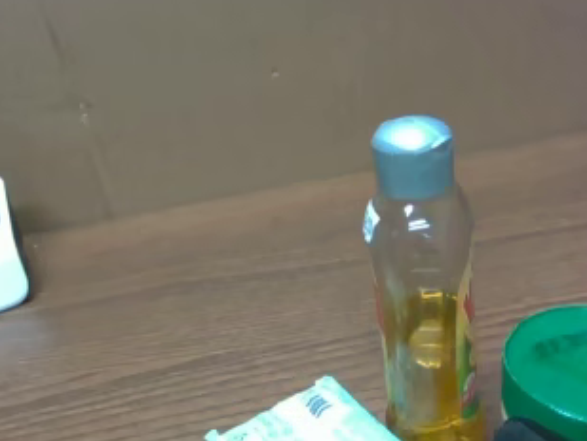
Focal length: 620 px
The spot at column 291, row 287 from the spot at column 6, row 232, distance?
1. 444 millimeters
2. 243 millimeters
2
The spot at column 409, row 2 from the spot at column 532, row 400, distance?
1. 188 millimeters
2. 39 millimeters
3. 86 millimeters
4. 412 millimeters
4
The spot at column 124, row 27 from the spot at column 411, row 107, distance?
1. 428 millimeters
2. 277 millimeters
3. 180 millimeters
2
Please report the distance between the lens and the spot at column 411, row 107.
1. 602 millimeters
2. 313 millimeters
1
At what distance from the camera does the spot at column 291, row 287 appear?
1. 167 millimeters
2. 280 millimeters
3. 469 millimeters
3
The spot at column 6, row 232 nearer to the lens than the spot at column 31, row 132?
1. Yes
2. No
1
